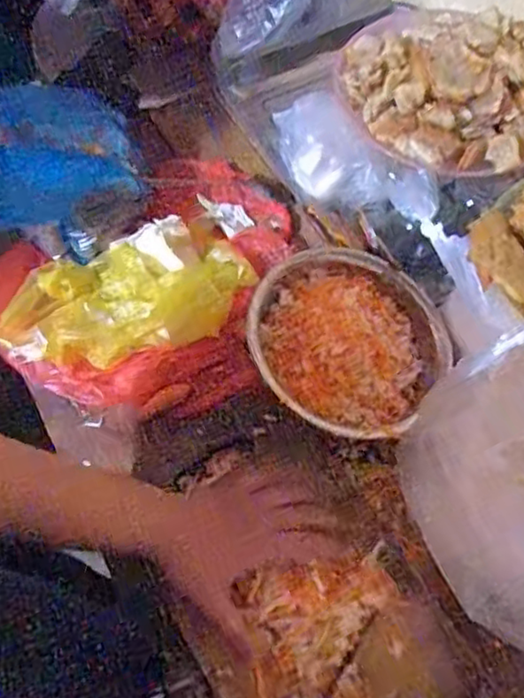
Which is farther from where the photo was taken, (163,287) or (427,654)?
(163,287)

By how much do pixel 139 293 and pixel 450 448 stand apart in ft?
1.02

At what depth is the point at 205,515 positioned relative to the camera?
21.89 inches

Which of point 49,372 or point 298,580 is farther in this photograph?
point 49,372

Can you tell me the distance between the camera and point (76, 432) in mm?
600

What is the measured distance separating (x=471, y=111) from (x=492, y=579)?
14.87 inches

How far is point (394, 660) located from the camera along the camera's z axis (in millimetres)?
518

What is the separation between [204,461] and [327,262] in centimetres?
21.1

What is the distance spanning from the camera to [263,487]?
564mm

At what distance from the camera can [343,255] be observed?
1.942 feet

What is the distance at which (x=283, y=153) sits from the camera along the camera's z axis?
66.4 centimetres

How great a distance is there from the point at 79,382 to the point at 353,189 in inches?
13.05

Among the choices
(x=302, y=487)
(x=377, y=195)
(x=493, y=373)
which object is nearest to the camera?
(x=493, y=373)

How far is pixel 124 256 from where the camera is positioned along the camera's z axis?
2.057 feet

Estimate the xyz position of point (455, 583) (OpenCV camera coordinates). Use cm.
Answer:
(13.5, 16.3, 47.6)

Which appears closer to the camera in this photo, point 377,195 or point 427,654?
point 427,654

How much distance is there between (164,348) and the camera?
1.978ft

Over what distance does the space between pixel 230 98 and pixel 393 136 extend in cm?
28.5

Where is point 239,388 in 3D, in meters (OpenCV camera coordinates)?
(-0.022, 0.036, 0.608)

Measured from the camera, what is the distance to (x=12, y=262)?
626 millimetres

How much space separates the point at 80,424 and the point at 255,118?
42.5 cm

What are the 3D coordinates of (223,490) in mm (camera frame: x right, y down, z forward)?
(-34, 121, 568)

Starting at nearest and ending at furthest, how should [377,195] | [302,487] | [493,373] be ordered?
[493,373], [302,487], [377,195]
